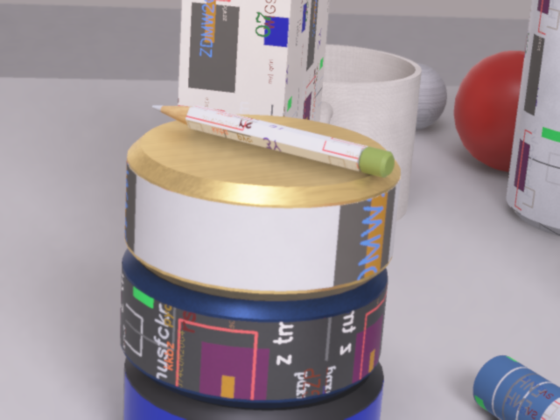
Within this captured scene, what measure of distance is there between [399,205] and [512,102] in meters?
0.106

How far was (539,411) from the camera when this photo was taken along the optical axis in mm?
430

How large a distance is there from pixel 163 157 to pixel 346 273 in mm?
64

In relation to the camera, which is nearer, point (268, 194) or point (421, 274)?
point (268, 194)

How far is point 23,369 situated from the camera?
46.9 centimetres

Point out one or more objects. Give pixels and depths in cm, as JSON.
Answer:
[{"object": "can", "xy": [256, 214], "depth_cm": 35.4}]

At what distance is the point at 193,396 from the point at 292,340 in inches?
1.42

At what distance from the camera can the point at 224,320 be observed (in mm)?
366

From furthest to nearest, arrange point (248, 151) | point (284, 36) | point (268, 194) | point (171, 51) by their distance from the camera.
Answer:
point (171, 51) → point (284, 36) → point (248, 151) → point (268, 194)

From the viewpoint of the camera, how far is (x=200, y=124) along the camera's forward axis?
1.312 ft

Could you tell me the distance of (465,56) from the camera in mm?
4515

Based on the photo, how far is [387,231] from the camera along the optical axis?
382mm

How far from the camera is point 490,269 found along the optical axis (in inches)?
23.48

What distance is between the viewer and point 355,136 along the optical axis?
0.410m

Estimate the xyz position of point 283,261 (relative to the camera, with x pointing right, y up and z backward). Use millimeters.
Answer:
(1, -15, -360)

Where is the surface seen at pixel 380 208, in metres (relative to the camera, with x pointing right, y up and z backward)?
(0.030, 0.000, -0.373)

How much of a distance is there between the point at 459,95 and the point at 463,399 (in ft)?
0.986

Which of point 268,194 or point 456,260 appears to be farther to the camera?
point 456,260
